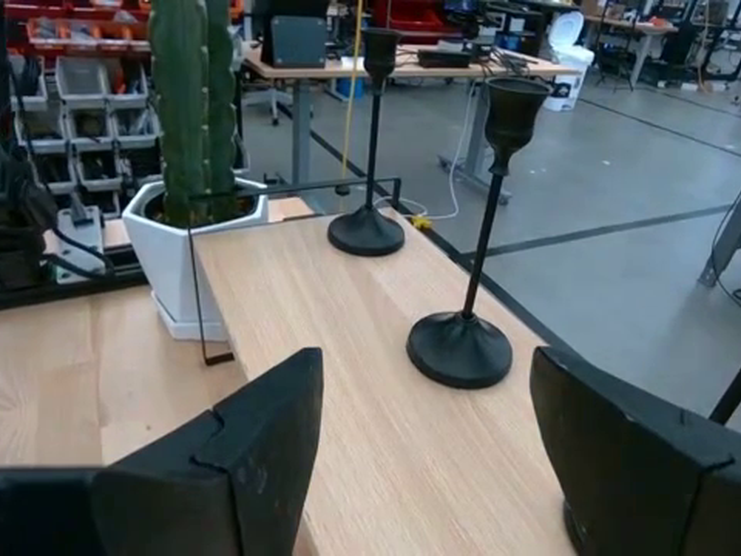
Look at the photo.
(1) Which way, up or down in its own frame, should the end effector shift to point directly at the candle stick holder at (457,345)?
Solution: down
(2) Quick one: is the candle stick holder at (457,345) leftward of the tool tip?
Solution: no
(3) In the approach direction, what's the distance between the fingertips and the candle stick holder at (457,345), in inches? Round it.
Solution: about 7 in
